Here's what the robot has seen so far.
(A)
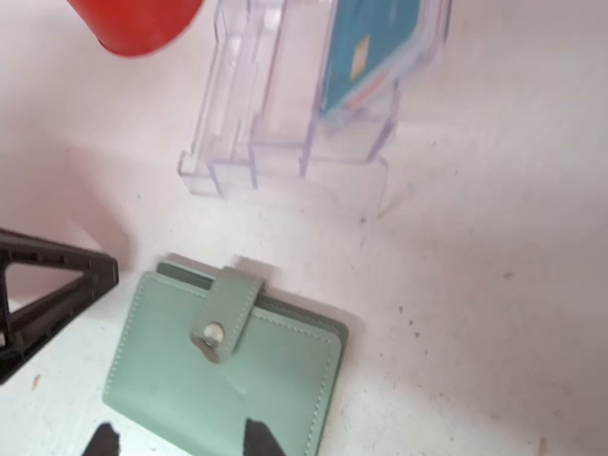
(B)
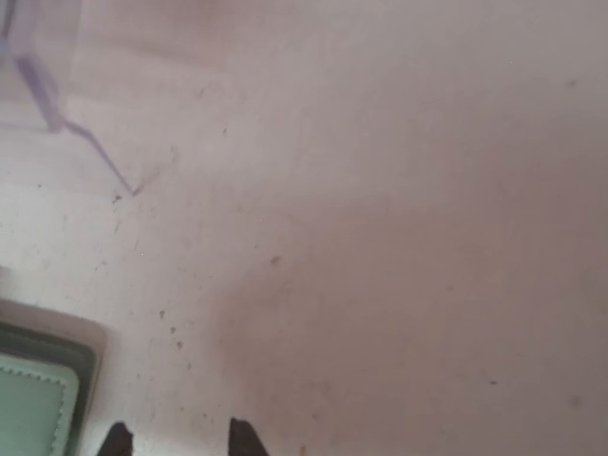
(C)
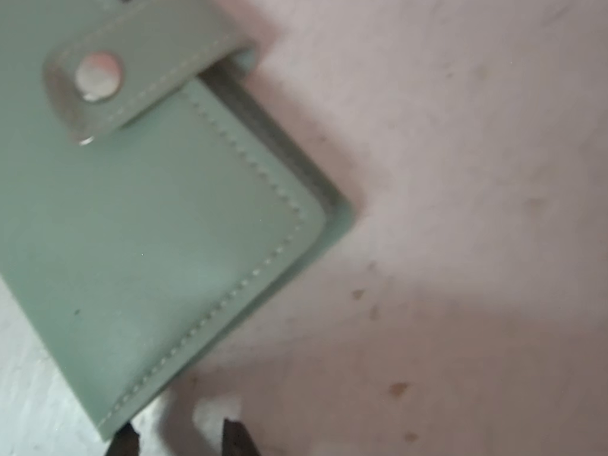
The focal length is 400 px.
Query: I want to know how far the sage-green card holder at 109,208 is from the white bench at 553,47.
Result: 3.8 inches
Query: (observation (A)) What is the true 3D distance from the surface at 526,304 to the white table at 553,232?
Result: The distance is about 1.2 inches.
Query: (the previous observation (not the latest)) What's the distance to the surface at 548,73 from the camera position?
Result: Roughly 7.0 inches.
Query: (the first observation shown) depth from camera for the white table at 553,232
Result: The white table at 553,232 sits about 8.1 inches away.
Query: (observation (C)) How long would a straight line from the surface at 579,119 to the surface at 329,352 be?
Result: I'd say 2.6 inches.
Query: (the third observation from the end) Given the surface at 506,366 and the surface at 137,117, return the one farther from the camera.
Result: That's the surface at 137,117.
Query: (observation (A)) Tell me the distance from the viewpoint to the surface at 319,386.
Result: 7.2 inches, roughly.
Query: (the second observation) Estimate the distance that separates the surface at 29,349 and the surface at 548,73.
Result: Estimated: 8.0 inches.
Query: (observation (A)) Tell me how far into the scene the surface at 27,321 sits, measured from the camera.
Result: It's about 6.9 inches away.
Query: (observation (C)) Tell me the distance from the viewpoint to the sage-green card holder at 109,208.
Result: I'd estimate 3.3 inches.
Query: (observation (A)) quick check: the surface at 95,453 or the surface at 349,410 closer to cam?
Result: Going with the surface at 95,453.
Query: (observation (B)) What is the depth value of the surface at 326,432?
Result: Looks like 5.6 inches.
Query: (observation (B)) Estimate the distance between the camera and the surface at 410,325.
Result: Around 6.1 inches.
